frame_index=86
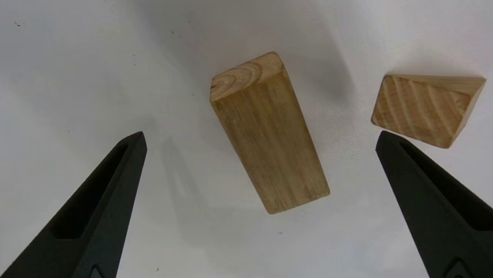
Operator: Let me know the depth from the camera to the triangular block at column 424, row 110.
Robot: about 131 mm
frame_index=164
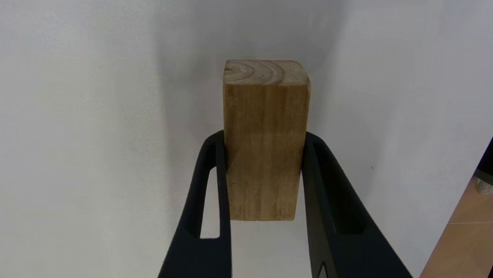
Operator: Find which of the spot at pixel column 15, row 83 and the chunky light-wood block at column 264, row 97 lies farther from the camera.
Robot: the spot at pixel column 15, row 83
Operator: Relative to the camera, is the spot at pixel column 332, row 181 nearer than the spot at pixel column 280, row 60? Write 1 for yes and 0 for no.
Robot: 1
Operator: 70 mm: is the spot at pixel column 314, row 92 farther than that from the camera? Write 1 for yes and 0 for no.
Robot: 1
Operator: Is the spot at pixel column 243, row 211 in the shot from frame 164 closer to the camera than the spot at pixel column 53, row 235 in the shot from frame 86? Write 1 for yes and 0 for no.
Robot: 0
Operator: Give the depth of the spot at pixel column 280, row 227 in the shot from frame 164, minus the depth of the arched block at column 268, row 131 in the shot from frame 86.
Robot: 64 mm
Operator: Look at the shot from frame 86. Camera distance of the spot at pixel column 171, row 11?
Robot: about 121 mm
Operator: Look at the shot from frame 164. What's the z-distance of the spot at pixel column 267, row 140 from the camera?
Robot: about 109 mm
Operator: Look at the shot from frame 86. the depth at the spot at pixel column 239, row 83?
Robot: about 112 mm
